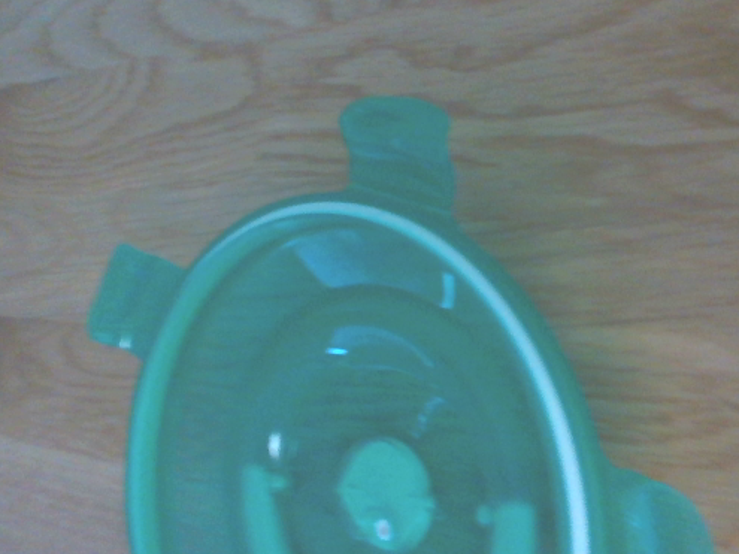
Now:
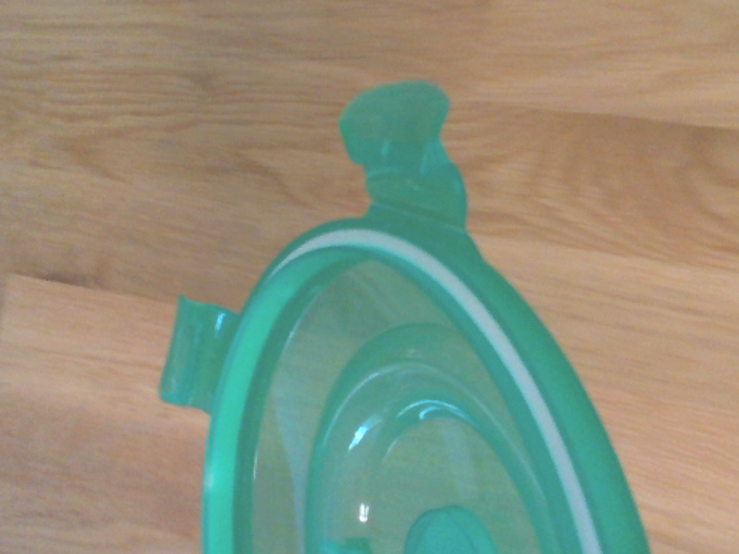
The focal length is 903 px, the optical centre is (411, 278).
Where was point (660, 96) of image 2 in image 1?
out of view
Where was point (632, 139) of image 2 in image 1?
out of view
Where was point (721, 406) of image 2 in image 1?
out of view
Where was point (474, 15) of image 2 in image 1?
out of view
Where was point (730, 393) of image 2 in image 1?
out of view
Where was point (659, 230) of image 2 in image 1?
out of view
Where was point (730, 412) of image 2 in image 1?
out of view
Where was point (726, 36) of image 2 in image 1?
out of view
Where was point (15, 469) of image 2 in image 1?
out of view
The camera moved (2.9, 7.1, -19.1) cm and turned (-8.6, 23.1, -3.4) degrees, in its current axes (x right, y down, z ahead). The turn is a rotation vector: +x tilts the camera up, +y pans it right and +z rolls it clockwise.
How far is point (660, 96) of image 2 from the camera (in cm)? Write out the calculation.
Match in image 1: out of view, so can't triangulate
Depth ≈ 36.1 cm
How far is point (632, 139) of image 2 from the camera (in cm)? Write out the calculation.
Match in image 1: out of view, so can't triangulate
Depth ≈ 36.4 cm
